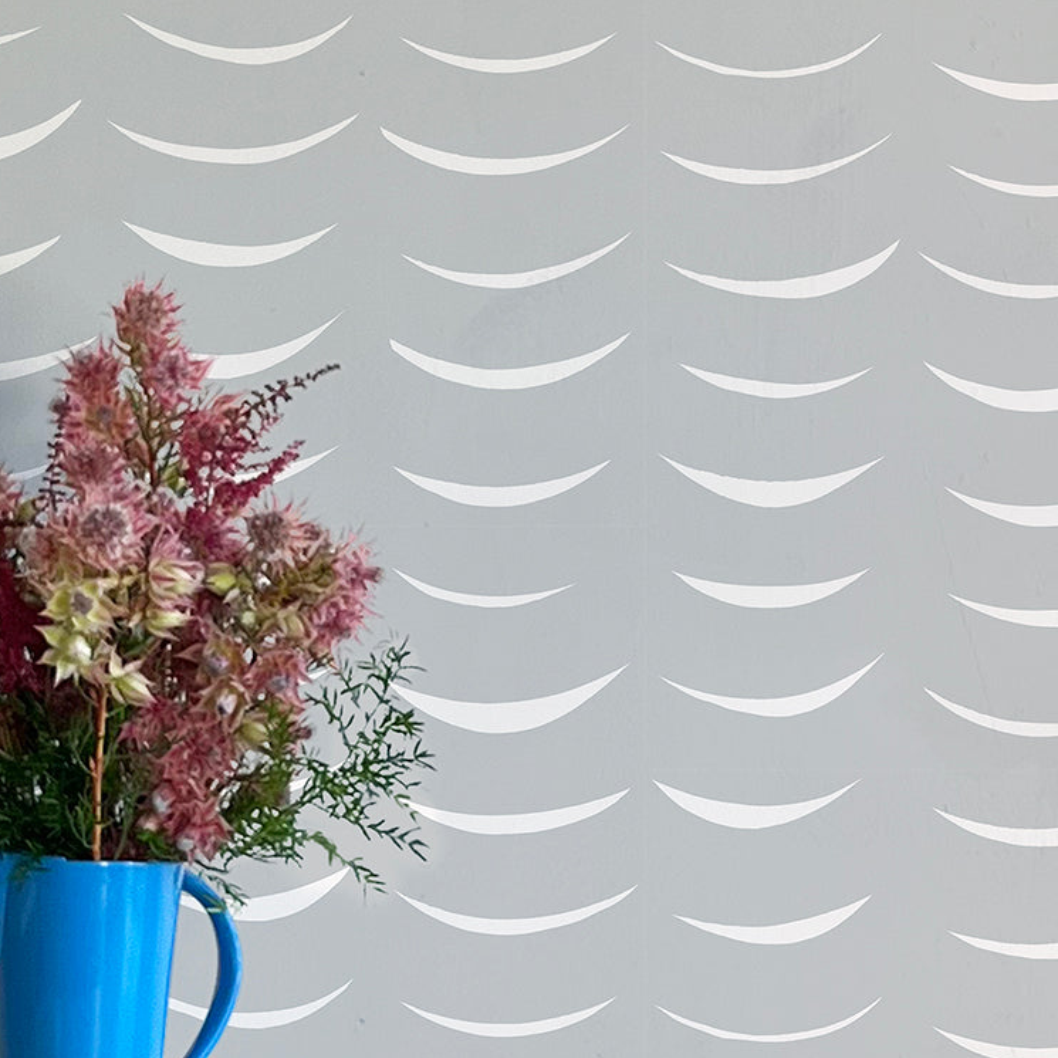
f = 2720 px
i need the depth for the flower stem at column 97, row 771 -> It's 145 centimetres away.
